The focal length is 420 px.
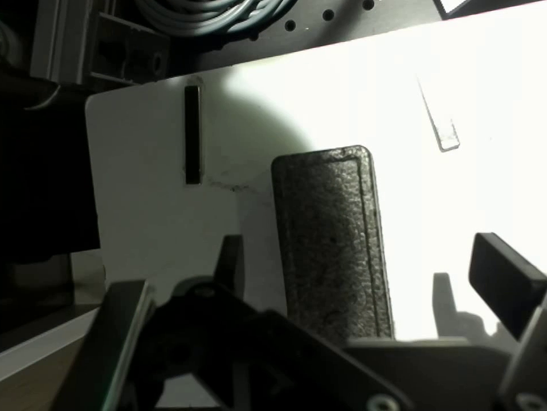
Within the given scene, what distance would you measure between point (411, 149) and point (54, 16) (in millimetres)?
254

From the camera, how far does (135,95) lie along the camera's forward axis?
0.262 m

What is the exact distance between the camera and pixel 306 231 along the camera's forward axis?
0.708 feet

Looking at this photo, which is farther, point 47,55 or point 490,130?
point 47,55

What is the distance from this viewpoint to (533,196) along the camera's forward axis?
0.205 meters

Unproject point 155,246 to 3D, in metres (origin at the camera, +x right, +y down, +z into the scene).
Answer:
(-0.072, 0.025, 0.257)

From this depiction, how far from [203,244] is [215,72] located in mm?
101

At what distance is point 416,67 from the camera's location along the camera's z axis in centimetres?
21.9

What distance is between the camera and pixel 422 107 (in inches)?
8.60

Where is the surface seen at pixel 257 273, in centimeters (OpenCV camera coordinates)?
(-0.9, 3.9, 24.0)

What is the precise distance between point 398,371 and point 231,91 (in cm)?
19.6

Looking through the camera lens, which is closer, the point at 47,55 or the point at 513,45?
the point at 513,45

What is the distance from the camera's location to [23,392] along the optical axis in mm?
647

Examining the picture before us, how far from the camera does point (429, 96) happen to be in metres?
0.218

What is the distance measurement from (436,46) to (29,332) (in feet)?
3.498

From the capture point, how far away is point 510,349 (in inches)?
8.15

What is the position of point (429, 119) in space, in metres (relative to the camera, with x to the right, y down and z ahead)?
(0.082, -0.045, 0.218)

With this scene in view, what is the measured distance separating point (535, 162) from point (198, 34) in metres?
0.228

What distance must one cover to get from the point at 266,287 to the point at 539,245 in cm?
14.3

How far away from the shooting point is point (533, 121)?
8.10 inches
